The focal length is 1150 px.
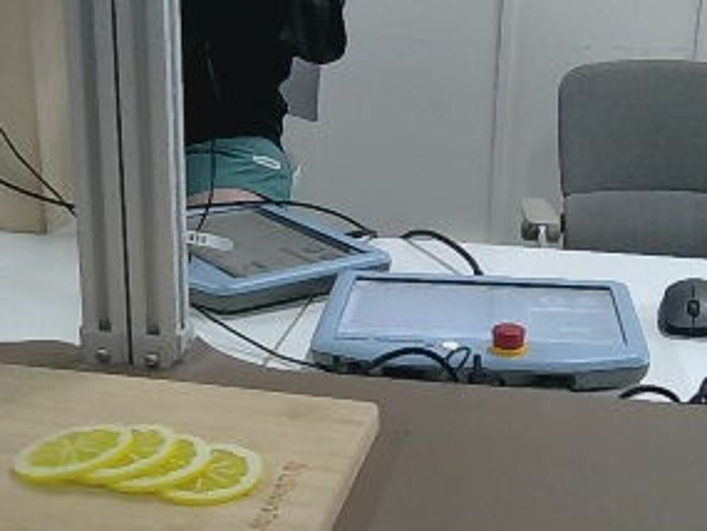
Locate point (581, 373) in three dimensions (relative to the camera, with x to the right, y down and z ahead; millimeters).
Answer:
(195, 92, 967)

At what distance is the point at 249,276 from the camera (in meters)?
1.182

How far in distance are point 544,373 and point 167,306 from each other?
374 millimetres

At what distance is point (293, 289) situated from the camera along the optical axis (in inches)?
46.64

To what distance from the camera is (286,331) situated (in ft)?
3.655

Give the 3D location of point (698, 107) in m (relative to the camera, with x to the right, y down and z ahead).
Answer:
(0.658, -0.301, 2.173)

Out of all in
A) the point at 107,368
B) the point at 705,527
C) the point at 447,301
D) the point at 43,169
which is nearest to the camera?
the point at 705,527

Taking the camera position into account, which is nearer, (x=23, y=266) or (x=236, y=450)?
(x=236, y=450)

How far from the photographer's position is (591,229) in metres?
2.166

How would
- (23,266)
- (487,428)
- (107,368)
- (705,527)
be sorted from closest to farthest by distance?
(705,527) < (487,428) < (107,368) < (23,266)

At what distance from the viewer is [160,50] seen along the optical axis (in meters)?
0.680

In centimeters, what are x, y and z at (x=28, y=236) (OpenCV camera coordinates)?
(-39.2, -3.4, 141.4)

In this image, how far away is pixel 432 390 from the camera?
2.368ft

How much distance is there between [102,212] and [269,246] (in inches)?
22.40

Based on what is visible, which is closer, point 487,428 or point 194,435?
point 194,435

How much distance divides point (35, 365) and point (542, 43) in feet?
6.515

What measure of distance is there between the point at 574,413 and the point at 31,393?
0.323 m

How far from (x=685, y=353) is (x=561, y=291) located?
14.1 centimetres

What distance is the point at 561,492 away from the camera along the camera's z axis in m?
0.598

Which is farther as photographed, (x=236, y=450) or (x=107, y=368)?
(x=107, y=368)

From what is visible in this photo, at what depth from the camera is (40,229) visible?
143.4cm

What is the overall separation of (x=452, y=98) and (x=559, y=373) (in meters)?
1.705

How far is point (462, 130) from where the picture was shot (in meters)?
2.623
